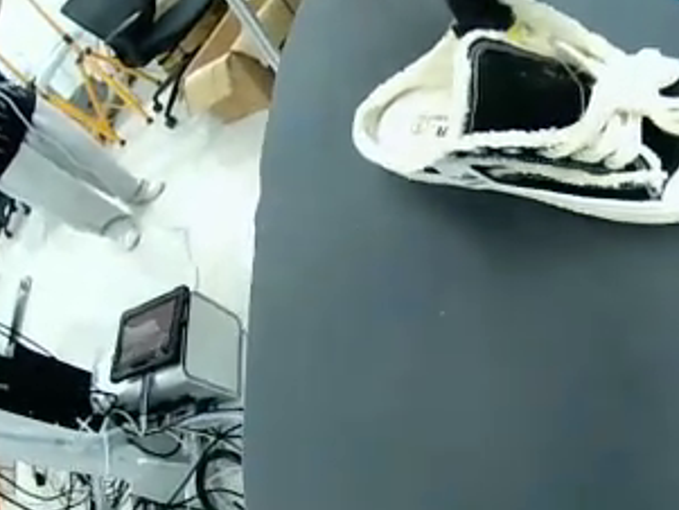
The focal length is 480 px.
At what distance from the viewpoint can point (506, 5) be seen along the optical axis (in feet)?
0.72

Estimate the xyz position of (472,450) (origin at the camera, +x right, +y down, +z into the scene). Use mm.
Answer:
(75, 113, 251)

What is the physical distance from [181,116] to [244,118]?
0.63 metres

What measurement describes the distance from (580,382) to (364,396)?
0.14m

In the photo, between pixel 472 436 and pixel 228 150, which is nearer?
pixel 472 436

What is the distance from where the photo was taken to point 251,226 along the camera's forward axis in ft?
5.50

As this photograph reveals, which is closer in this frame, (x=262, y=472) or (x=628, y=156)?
(x=628, y=156)

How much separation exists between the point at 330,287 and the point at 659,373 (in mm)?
237

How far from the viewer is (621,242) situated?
268 millimetres

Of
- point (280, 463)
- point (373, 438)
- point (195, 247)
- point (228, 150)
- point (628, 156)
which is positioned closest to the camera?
point (628, 156)

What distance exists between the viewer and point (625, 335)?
0.24 m

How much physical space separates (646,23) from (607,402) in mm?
383

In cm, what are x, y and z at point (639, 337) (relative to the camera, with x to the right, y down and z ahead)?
(17.4, 4.4, 23.4)

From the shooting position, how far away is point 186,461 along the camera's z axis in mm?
1106

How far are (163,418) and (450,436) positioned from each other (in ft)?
3.56

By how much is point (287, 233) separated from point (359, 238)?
7.4 cm

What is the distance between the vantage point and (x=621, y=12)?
38.7 cm

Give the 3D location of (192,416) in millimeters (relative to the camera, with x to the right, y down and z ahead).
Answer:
(-404, 381, 1155)

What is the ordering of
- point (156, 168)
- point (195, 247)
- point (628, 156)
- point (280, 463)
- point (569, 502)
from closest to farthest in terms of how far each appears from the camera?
point (569, 502) → point (628, 156) → point (280, 463) → point (195, 247) → point (156, 168)

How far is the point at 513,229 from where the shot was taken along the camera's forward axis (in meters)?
0.31

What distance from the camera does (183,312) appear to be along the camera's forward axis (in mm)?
1100

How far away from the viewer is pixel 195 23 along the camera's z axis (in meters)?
2.19

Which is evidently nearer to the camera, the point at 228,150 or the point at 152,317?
the point at 152,317
